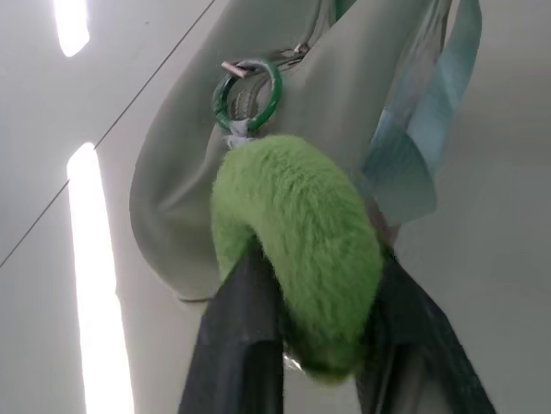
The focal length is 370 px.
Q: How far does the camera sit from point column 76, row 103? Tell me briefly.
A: Estimated at 34.8 centimetres.
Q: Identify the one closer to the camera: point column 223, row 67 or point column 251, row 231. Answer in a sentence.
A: It looks like point column 251, row 231 is nearer.
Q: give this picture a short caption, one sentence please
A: a dark gripper holds a fuzzy green plush attached to a pale bag.
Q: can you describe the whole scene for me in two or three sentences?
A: a dark two-fingered gripper is around a fuzzy green plush that hangs from a ring on a pale grey-green bag. the bag has a light blue-green strap and rests on a smooth, pale surface. bright reflections and a thin dark line show on the left.
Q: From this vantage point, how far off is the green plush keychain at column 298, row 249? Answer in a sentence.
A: I'd estimate 6.4 centimetres.
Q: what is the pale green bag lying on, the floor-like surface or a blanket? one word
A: surface
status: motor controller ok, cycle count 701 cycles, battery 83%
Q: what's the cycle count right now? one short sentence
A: the cycle count is 701 cycles.
